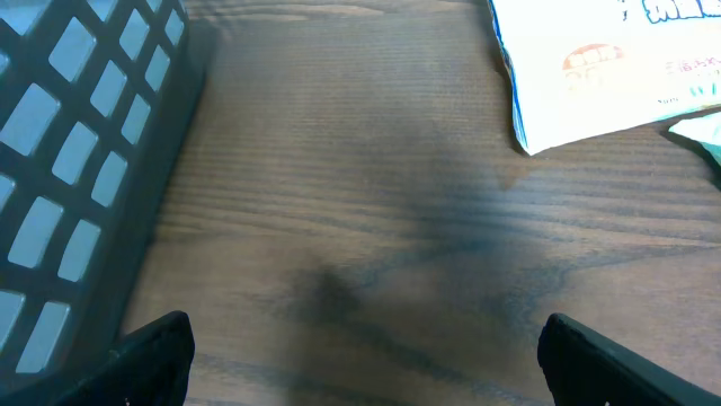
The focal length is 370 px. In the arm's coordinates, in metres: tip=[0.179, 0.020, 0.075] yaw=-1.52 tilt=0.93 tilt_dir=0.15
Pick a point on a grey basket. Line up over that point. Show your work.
Grey basket: pixel (101, 78)
Spot straight below the gripper: (385, 358)
Offset right in the image ≈ -0.118 m
Offset up in the image ≈ 0.109 m
Image right, in the arm's axes = (cos(yaw), sin(yaw)) = (cos(-1.52), sin(-1.52)) = (0.051, -0.999)
Image up, in the arm's axes = (-sin(yaw), cos(yaw)) = (0.999, 0.051)
Move = offset right × image right + offset up × image up = -0.118 × (0.051, -0.999) + 0.109 × (0.999, 0.051) = (0.103, 0.123) m
New position = tip + move = (0.179, 0.020) + (0.103, 0.123) = (0.282, 0.143) m
Length of the move = √(0.103² + 0.123²) = 0.160 m
Already lined up (within 0.02 m)? 0.160 ≥ 0.02, so no
